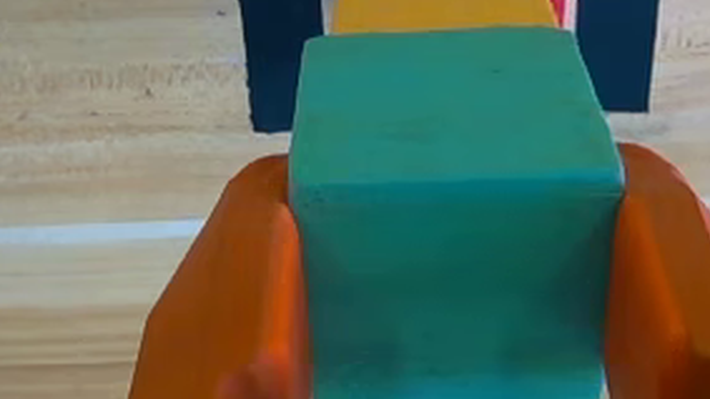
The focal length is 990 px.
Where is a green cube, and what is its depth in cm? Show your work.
Pixel: (457, 212)
Opposite edges: (298, 229), (617, 212)
Size in pixels = √((617 - 298)² + (229 - 212)²) = 319 px
Physical size ≈ 3.9 cm
Depth = focal length × physical size / size in pixels = 990 × 3.9 / 319 = 12.1 cm
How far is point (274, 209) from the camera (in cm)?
12.1
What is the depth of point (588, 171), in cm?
12.0
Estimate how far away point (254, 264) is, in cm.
11.2
